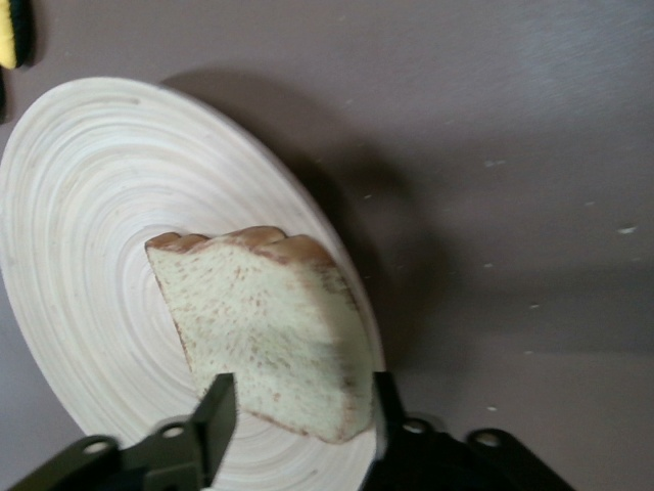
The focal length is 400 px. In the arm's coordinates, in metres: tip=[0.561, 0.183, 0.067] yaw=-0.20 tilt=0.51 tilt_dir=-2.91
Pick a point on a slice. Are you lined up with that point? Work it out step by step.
Slice: at (262, 306)
Where the gripper would land: (322, 368)
Gap right in the picture ~ -0.034 m
Gap up in the picture ~ 0.022 m
Picture right, in the arm's axes = (cos(yaw), sin(yaw)) = (cos(-0.20), sin(-0.20)) = (0.980, -0.199)
Picture up, in the arm's axes = (-sin(yaw), cos(yaw)) = (0.199, 0.980)
Move = gap right * picture right + gap up * picture up = -0.034 * (0.980, -0.199) + 0.022 * (0.199, 0.980) = (-0.029, 0.028) m
Target = tip + move = (0.561, 0.183) + (-0.029, 0.028) = (0.532, 0.211) m
Distance to move = sqrt((-0.029)**2 + 0.028**2) = 0.040 m
Lined up (within 0.02 m)? 0.040 >= 0.02, so no
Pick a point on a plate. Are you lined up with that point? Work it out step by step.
Plate: at (114, 163)
Where the gripper would land: (322, 368)
Gap right in the picture ~ -0.148 m
Gap up in the picture ~ 0.083 m
Picture right, in the arm's axes = (cos(yaw), sin(yaw)) = (cos(-0.20), sin(-0.20)) = (0.980, -0.199)
Picture up, in the arm's axes = (-sin(yaw), cos(yaw)) = (0.199, 0.980)
Move = gap right * picture right + gap up * picture up = -0.148 * (0.980, -0.199) + 0.083 * (0.199, 0.980) = (-0.129, 0.111) m
Target = tip + move = (0.561, 0.183) + (-0.129, 0.111) = (0.432, 0.294) m
Distance to move = sqrt((-0.129)**2 + 0.111**2) = 0.170 m
Lined up (within 0.02 m)? 0.170 >= 0.02, so no
